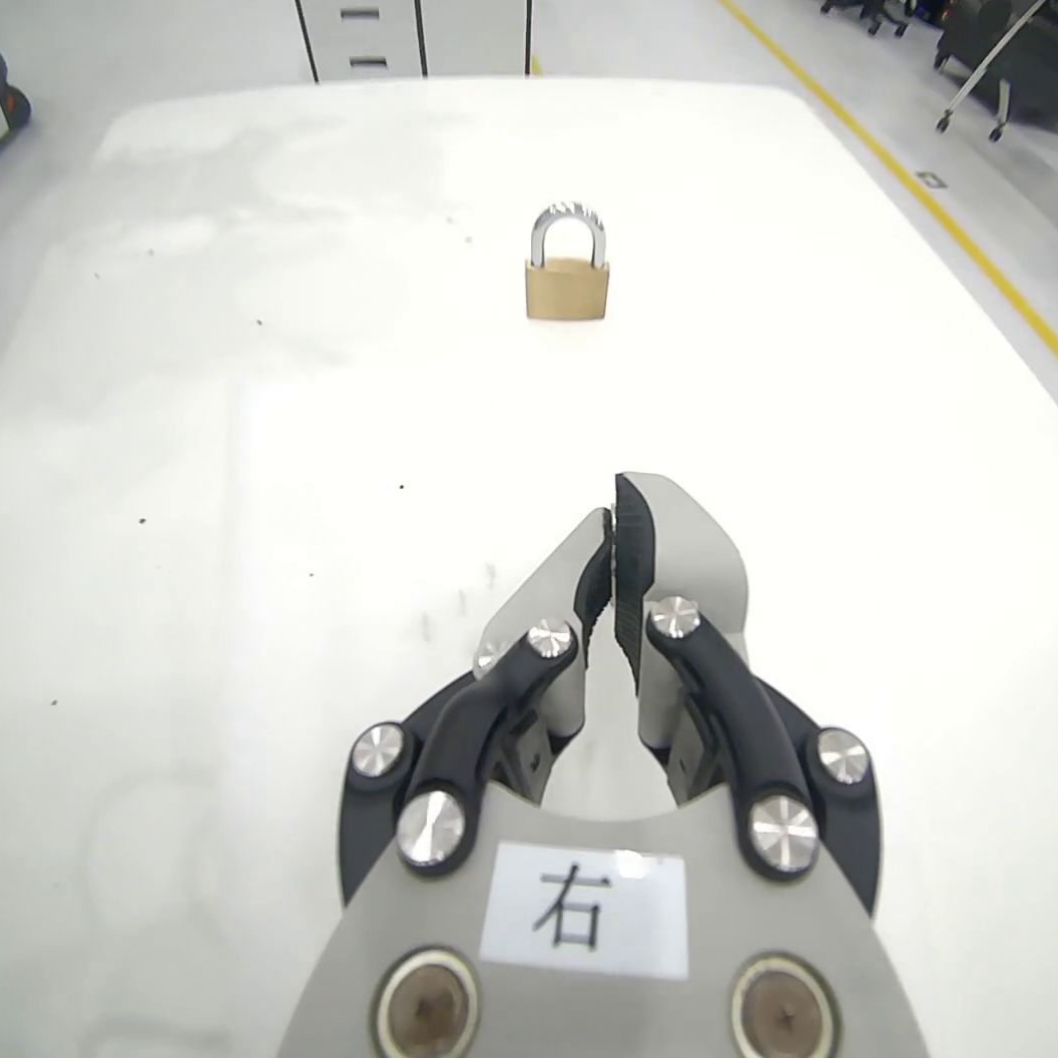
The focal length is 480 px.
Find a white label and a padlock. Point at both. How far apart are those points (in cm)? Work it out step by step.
White label: pixel (562, 909), depth ≈ 4.9 cm
Padlock: pixel (562, 288), depth ≈ 25.7 cm
Difference across the image ≈ 15.7 cm
Depth difference = 25.7 − 4.9 = 20.8 cm
Distance = √(difference across the image² + depth difference²) = √(15.7² + 20.8²) = 26.1 cm
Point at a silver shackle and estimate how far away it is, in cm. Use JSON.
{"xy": [558, 210], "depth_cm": 22.8}
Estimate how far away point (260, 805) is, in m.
0.148
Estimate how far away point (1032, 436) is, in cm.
26.6
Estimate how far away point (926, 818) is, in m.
0.166
